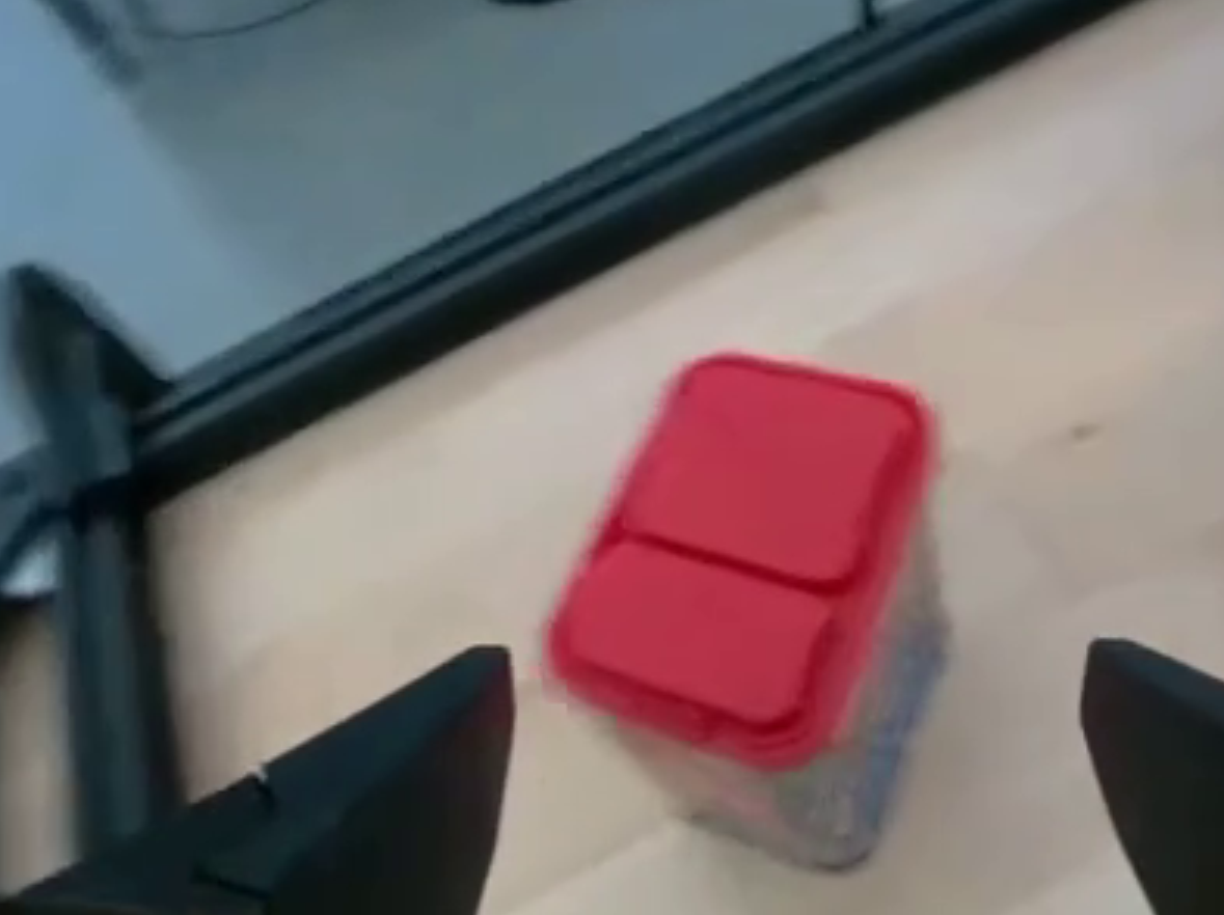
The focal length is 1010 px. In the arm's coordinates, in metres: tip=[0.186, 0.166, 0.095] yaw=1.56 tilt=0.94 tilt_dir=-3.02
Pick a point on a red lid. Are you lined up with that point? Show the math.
Red lid: at (749, 583)
Going straight down, the gripper lands at: (851, 896)
Offset right in the image ≈ -0.008 m
Offset up in the image ≈ 0.029 m
Image right, in the arm's axes = (cos(yaw), sin(yaw)) = (cos(1.56), sin(1.56)) = (0.011, 1.000)
Image up, in the arm's axes = (-sin(yaw), cos(yaw)) = (-1.000, 0.011)
Move = offset right × image right + offset up × image up = -0.008 × (0.011, 1.000) + 0.029 × (-1.000, 0.011) = (-0.029, -0.008) m
Goal = tip + move = (0.186, 0.166) + (-0.029, -0.008) = (0.157, 0.158) m
Distance to move = √((-0.029)² + (-0.008)²) = 0.030 m
Lined up (within 0.02 m)? 0.030 ≥ 0.02, so no
